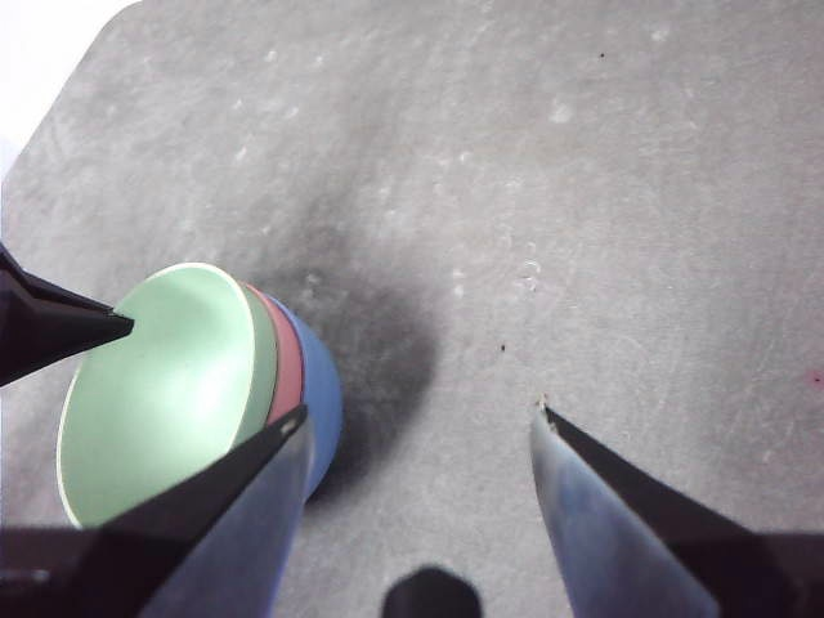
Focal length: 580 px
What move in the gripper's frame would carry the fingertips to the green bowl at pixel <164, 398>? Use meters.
left 0.151 meters / down 0.102 meters / forward 0.186 meters
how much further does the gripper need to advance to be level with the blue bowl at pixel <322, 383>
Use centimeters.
14.8 centimeters
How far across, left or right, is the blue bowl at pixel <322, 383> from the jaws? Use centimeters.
left 5.1 centimeters
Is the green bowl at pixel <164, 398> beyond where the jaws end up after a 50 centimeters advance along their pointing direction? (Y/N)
N
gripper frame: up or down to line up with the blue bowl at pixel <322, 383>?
down
